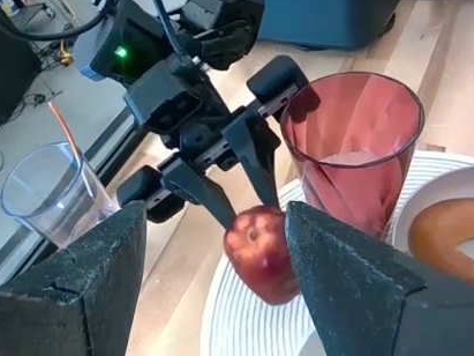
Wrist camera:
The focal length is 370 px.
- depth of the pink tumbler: 31.0 cm
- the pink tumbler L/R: Right
